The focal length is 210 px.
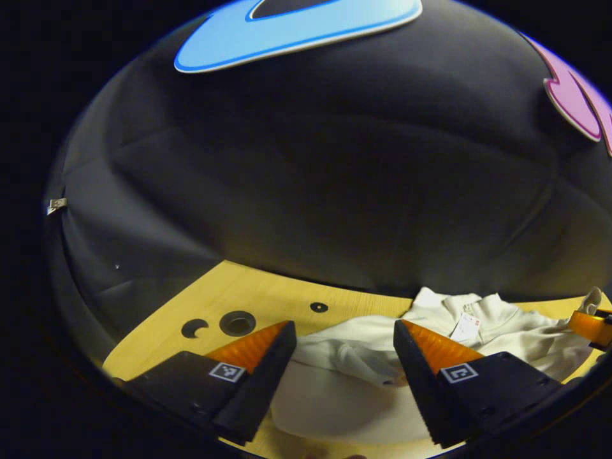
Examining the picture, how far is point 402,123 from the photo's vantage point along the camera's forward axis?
0.118 metres

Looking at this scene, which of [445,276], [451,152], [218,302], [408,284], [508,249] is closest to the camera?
[451,152]

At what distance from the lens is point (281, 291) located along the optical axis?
1.033 ft

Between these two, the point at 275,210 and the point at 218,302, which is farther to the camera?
the point at 218,302

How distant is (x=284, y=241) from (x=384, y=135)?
178 mm

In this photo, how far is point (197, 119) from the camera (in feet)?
0.556

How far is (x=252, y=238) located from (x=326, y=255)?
0.337ft

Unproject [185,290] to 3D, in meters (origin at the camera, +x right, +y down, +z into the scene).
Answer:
(-0.226, 0.120, 0.312)

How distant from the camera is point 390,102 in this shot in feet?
0.366

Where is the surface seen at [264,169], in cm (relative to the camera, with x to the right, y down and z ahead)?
(-4.2, -6.5, 18.9)

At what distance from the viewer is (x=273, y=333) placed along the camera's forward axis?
12.0 cm

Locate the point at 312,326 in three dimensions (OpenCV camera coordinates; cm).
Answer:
(0.4, 14.7, 24.8)

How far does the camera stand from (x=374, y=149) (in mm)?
140

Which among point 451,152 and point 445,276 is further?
point 445,276

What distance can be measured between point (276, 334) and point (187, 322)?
0.733 ft

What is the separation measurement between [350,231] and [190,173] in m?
0.214

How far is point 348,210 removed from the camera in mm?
192

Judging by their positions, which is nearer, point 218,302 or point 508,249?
point 508,249

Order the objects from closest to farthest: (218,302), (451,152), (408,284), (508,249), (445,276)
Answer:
(451,152), (508,249), (445,276), (408,284), (218,302)

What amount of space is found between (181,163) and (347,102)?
0.214 metres

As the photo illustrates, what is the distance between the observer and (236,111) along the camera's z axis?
153 mm

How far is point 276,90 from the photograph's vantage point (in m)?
0.132

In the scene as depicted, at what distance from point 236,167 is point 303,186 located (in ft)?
0.253
